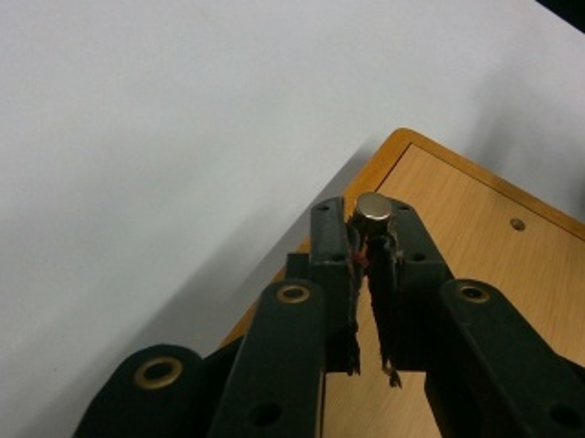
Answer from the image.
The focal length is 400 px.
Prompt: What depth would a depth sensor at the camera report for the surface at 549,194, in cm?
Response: Estimated at 20.4 cm.

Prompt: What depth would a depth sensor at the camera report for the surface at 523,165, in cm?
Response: Estimated at 21.0 cm.

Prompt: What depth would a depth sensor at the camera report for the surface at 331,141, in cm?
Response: Estimated at 17.7 cm.

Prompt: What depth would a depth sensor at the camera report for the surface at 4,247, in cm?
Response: Estimated at 11.8 cm.

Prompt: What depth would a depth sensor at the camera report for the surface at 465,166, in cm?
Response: Estimated at 15.8 cm.

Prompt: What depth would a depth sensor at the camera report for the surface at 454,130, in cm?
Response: Estimated at 20.7 cm.

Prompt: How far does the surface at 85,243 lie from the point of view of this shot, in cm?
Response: Looks like 12.5 cm.

